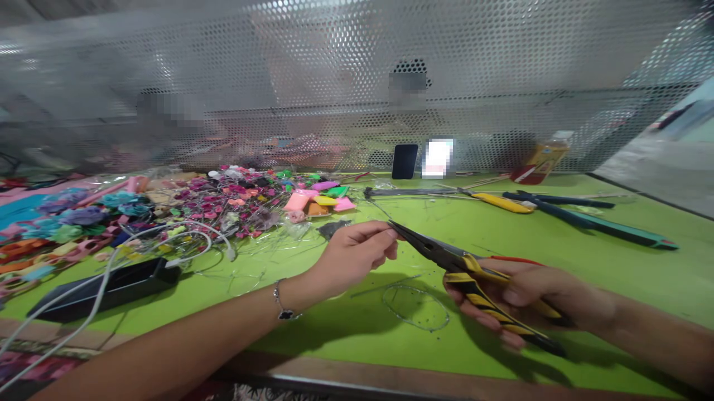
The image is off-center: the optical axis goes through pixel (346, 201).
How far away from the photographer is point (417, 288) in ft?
0.862

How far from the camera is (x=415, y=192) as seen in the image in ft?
1.710

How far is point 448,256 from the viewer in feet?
0.620

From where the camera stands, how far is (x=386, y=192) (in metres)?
0.525

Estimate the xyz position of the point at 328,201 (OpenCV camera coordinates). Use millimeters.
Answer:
(-45, 1, 435)

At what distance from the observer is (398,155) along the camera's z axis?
55.9 centimetres

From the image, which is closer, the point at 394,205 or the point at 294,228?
the point at 294,228

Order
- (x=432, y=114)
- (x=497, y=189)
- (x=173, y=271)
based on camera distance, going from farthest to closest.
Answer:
(x=432, y=114)
(x=497, y=189)
(x=173, y=271)

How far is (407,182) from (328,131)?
2.271ft

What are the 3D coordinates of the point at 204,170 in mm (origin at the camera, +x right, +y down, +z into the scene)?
(-573, -163, 705)

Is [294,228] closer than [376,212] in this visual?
Yes

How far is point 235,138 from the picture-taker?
0.864 m

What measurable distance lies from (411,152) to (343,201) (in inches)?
12.24

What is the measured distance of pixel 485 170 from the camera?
63.1 centimetres

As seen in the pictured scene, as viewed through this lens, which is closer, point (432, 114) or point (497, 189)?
point (497, 189)

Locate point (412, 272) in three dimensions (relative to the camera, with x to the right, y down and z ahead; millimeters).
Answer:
(106, 155, 286)

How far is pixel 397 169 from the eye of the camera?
1.914 feet

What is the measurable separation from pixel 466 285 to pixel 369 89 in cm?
115.2

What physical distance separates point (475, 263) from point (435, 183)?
441mm

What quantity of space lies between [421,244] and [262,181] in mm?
429

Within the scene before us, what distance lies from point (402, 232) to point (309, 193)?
1.092ft

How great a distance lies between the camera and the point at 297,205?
1.480 ft

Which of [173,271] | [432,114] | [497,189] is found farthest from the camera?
[432,114]
